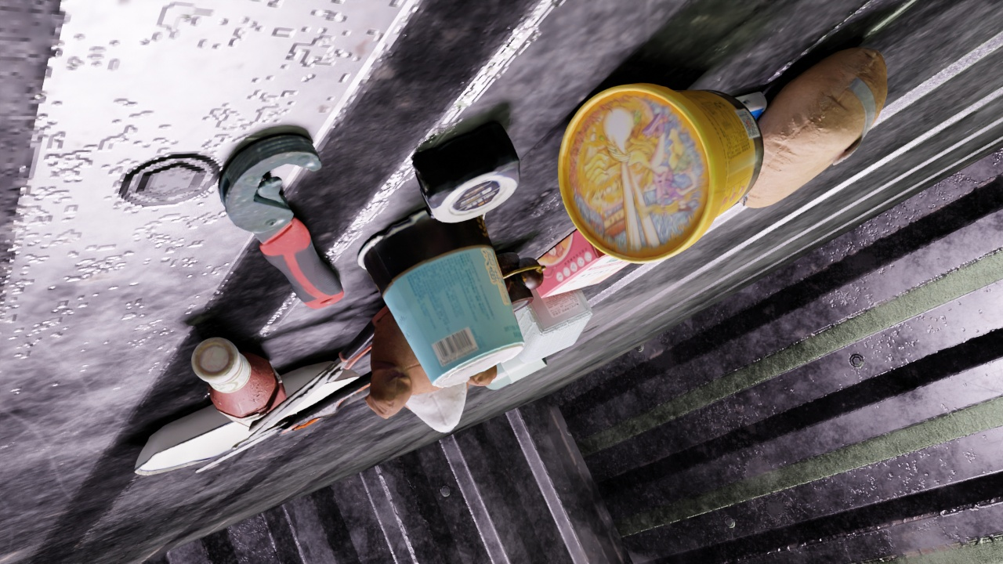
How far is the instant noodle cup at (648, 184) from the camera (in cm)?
51.2
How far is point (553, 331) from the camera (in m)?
0.894
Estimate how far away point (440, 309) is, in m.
0.516
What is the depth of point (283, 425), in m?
0.784
